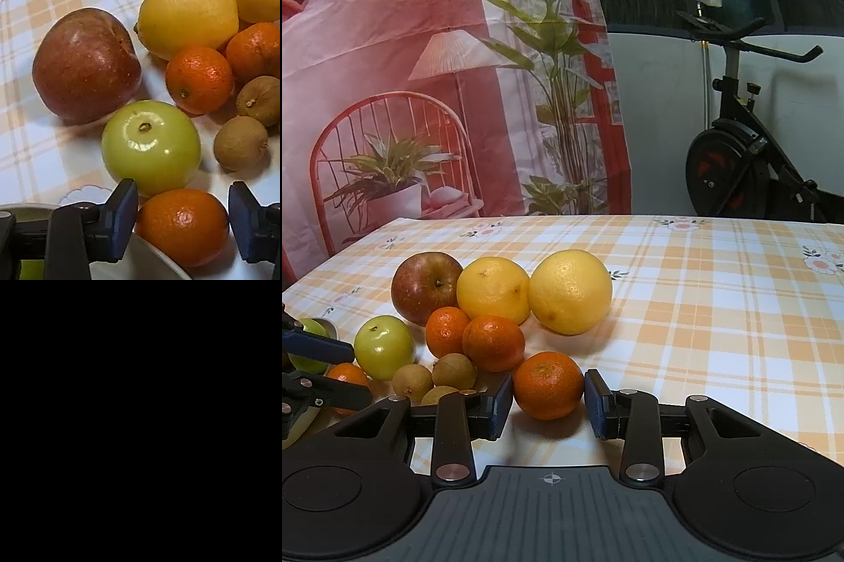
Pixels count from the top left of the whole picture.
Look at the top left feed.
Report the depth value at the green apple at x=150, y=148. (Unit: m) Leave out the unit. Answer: 0.168
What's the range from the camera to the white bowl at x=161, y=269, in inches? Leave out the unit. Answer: 5.4
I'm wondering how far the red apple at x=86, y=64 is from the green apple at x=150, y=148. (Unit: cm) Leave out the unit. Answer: 6.0
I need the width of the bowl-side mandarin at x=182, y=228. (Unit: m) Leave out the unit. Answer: 0.036
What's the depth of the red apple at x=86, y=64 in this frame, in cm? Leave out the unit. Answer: 19.5
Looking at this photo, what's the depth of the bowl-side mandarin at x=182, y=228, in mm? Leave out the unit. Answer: 141
